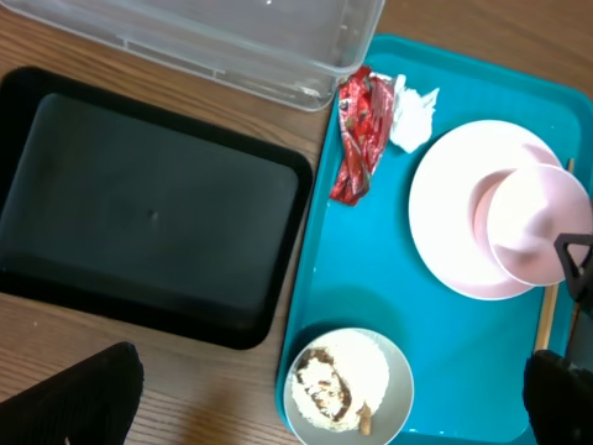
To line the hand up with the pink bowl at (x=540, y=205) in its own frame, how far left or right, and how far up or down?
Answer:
The gripper should go 22.3 centimeters right and 10.2 centimeters down.
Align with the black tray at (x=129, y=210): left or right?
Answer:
From what I can see, left.
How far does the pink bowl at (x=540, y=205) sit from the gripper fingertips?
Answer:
Around 41.1 centimeters to the pink bowl at (x=540, y=205).
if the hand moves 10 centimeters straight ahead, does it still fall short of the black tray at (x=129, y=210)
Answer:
yes
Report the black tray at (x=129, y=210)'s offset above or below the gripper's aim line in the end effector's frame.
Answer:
Move 8.3 centimeters down.
